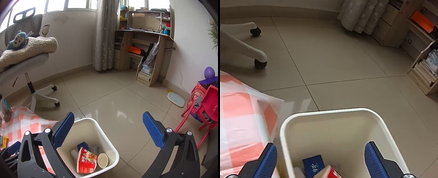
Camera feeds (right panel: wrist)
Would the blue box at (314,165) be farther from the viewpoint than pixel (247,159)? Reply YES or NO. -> YES
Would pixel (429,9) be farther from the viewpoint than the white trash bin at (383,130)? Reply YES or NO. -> YES
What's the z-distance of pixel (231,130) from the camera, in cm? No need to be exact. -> 23cm
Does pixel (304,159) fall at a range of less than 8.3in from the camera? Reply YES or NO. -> NO
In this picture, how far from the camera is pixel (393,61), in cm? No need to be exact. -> 129cm
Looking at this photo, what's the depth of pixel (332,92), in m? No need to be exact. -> 0.78m
